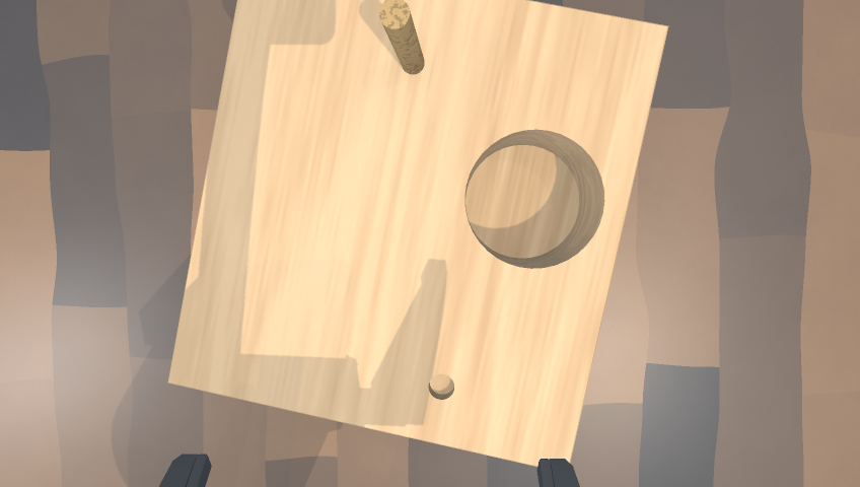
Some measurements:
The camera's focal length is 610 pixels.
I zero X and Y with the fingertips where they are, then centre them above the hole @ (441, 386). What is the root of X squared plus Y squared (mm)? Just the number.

20

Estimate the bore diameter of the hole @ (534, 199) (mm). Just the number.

52

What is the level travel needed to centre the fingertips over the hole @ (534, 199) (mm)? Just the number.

68

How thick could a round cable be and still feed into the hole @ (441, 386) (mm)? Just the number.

10

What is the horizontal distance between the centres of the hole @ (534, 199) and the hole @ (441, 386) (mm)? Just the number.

79

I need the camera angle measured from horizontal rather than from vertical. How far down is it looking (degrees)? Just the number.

85

